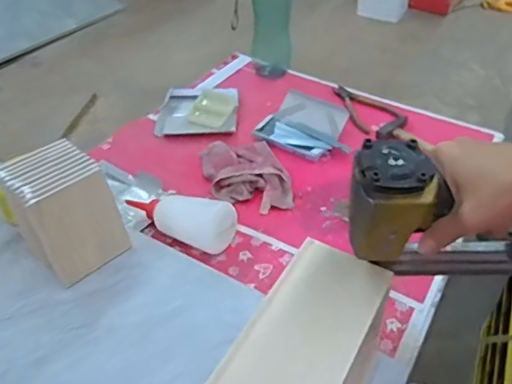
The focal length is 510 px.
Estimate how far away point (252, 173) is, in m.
0.75
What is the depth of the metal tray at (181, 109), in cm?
89.5
